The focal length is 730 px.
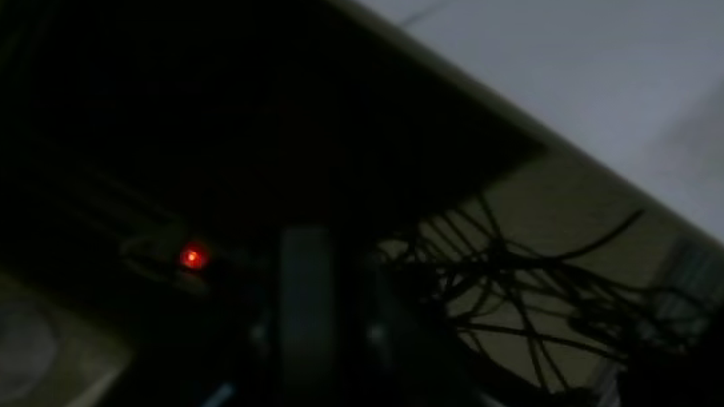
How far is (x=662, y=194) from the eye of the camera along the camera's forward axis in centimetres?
15.3

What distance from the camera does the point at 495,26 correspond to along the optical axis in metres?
0.15

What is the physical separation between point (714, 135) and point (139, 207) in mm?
783

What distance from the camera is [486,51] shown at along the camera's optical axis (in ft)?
0.50

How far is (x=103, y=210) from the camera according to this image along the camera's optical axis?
2.813 feet

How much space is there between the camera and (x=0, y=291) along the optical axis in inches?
33.04

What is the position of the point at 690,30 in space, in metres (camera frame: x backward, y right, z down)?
(-0.156, 0.064, -0.033)

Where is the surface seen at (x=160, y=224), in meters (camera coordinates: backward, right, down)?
(-0.858, -0.243, 0.027)

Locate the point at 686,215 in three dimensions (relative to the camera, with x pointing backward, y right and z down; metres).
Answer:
(-0.153, 0.065, 0.003)

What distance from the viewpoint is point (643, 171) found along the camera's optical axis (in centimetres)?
15.3

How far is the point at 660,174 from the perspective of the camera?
0.504 ft

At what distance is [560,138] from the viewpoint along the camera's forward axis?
153 millimetres

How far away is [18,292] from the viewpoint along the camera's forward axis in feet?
2.77
